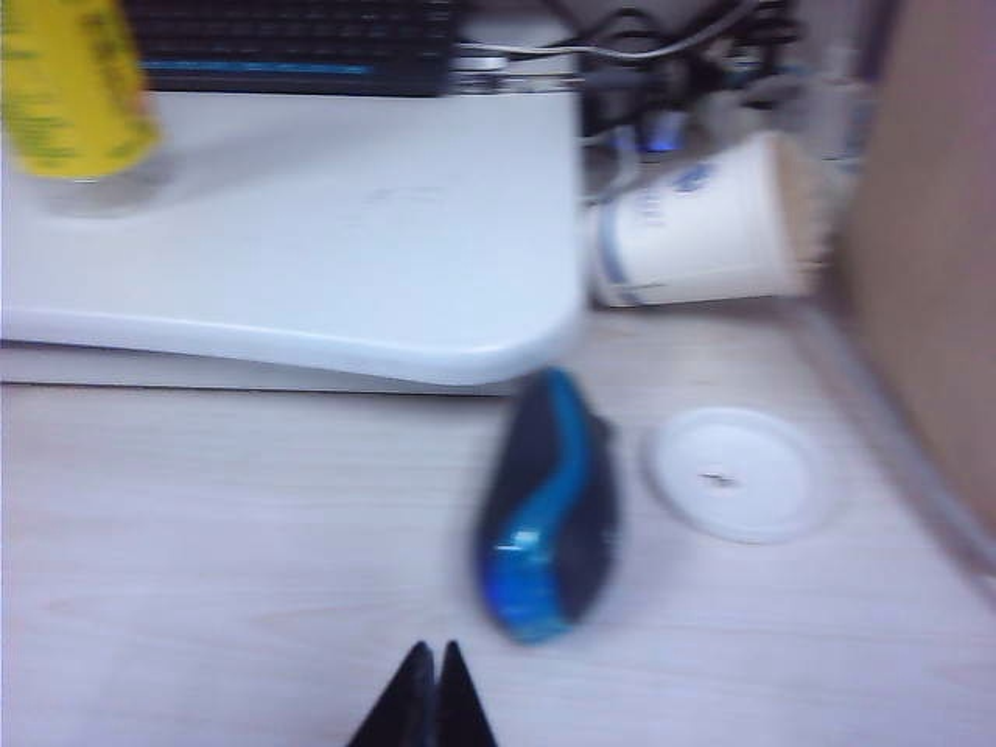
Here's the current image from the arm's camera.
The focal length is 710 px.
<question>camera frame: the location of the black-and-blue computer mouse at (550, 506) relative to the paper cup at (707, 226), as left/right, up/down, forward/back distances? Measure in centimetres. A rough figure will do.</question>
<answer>7 to the left / 10 down / 10 back</answer>
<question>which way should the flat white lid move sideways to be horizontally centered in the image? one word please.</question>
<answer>left</answer>
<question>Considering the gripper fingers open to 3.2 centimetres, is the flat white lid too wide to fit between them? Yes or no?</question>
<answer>yes</answer>
